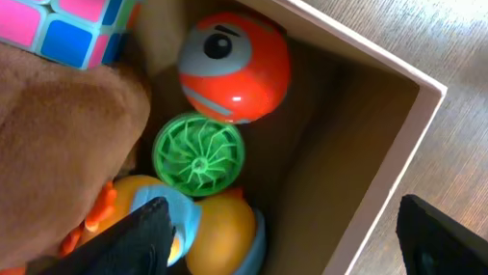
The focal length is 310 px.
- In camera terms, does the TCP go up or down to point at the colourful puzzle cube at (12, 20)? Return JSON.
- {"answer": "up"}
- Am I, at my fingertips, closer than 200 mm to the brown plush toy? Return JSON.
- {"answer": true}
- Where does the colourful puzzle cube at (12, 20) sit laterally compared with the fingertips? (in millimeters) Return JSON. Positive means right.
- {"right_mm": -97}
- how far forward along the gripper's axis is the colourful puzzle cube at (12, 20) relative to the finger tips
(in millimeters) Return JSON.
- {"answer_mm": 40}
